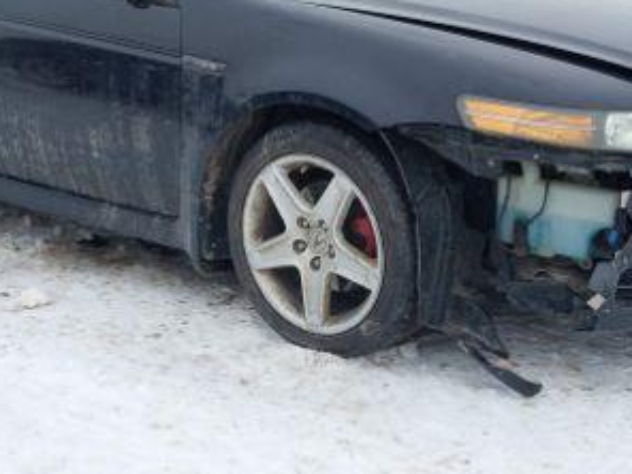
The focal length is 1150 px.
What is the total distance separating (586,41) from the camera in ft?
10.4

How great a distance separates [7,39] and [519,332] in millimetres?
1979

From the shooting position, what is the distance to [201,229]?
3546 millimetres

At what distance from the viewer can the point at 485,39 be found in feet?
10.3

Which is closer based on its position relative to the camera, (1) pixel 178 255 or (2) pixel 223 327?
(2) pixel 223 327

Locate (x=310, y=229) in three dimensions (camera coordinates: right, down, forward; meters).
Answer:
(-0.02, -0.02, 3.32)

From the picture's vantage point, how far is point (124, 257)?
4.24 meters

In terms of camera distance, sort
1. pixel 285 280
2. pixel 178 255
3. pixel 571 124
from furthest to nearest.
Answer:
pixel 178 255
pixel 285 280
pixel 571 124

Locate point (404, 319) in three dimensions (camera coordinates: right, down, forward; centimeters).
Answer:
(24, 22, 319)

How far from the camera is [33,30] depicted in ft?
12.5

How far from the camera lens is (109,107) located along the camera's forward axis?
3.65m

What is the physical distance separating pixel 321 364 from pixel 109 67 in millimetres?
1166

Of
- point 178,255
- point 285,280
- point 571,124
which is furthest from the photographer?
point 178,255

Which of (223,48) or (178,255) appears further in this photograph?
(178,255)

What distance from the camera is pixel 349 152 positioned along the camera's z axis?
3.17 meters

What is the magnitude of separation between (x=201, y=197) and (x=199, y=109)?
269mm

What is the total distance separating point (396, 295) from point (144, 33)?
46.2 inches

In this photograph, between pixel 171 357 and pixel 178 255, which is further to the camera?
pixel 178 255

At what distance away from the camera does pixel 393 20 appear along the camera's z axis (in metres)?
3.26

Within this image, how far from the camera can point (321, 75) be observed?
10.5 ft

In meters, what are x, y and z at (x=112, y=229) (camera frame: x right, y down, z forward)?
(-0.67, -0.02, 3.79)

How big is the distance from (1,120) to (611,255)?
2.17 m

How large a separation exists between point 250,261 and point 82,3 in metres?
1.05
